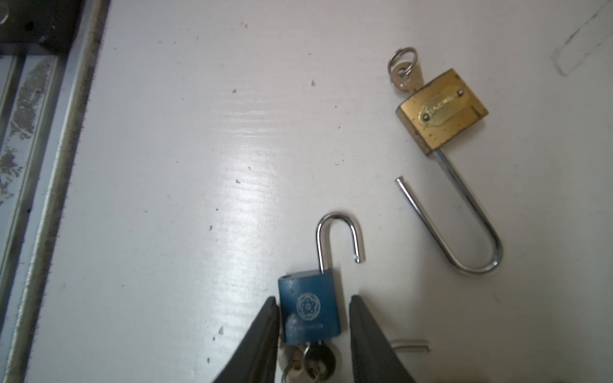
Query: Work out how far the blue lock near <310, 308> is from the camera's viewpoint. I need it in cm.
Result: 9.0
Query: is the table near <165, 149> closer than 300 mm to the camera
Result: yes
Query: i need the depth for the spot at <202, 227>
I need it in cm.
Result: 11.1
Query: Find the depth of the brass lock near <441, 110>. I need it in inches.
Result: 3.8
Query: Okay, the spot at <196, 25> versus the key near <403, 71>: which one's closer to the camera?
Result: key near <403, 71>
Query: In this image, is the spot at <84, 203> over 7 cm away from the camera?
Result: yes
